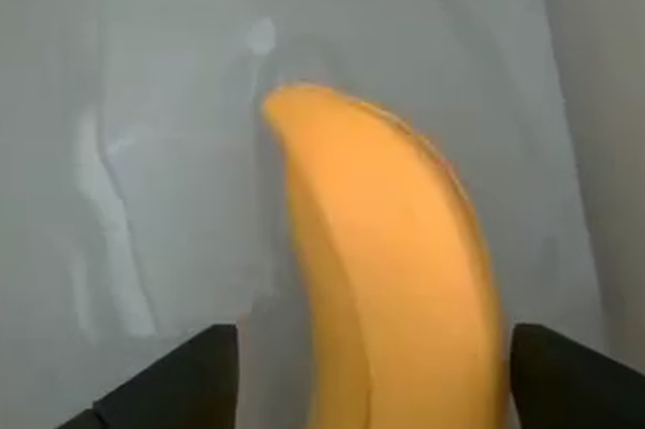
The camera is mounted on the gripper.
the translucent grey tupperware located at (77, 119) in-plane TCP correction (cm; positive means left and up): (5.7, 3.5)
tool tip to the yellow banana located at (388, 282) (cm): 1.7
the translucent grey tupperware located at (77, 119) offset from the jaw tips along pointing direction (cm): 3.0
